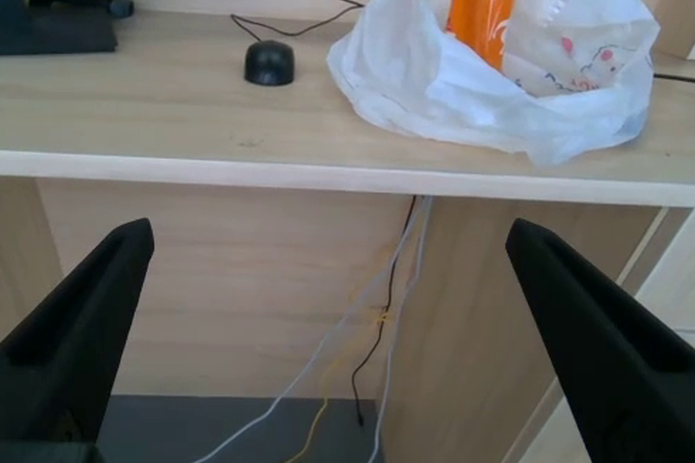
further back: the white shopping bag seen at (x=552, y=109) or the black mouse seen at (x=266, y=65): black mouse
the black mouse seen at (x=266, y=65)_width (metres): 0.05
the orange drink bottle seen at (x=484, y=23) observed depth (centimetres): 42
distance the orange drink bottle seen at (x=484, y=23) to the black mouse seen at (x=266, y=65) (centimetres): 21
